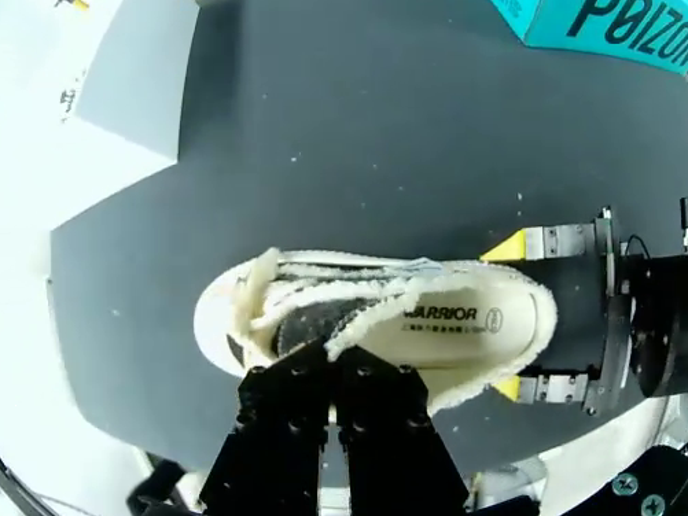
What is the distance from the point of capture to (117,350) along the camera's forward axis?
0.913 feet

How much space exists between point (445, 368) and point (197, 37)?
1.538ft

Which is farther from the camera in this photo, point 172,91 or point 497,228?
point 172,91

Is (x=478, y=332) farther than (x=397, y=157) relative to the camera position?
No

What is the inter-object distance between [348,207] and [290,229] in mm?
51

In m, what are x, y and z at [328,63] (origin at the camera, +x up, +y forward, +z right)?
(0.189, 0.238, -0.013)

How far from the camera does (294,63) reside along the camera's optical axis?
245 mm

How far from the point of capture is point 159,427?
264 mm

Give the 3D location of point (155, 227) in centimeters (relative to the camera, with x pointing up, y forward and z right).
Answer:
(3.1, 26.8, -20.4)

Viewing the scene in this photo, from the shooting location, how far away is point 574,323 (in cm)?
19.1

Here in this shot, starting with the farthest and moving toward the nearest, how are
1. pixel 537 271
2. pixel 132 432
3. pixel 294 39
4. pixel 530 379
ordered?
pixel 132 432 > pixel 294 39 > pixel 537 271 > pixel 530 379

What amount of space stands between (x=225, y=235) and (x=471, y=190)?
0.708 ft

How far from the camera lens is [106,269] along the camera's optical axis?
11.19 inches

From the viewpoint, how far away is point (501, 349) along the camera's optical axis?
0.531 ft

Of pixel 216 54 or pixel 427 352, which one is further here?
pixel 216 54

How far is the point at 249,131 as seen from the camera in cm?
25.0

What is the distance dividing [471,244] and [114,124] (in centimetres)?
31.8

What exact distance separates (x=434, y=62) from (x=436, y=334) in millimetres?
237

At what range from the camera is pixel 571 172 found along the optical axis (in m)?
0.194

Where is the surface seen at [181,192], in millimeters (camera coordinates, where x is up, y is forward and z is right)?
(66, 262, -167)

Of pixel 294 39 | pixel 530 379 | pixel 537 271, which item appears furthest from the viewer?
pixel 294 39

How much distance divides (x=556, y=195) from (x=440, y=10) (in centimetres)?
23.0

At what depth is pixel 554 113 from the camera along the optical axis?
19.7 centimetres
